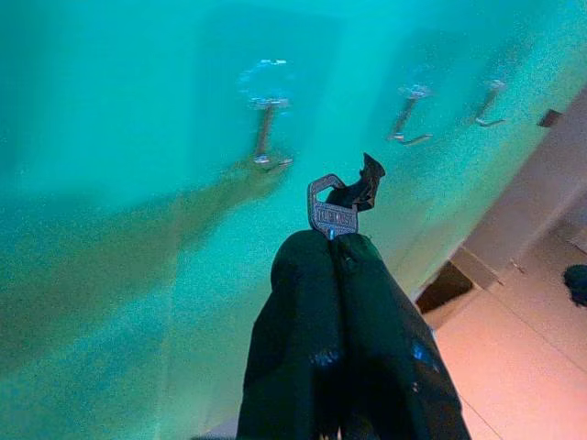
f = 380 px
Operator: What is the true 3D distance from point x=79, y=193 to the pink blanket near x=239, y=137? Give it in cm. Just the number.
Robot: no pink blanket in this image
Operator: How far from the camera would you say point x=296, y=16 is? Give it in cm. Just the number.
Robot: 10.4
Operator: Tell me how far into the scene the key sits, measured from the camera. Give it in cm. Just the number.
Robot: 10.5
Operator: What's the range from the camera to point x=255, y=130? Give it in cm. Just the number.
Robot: 12.5
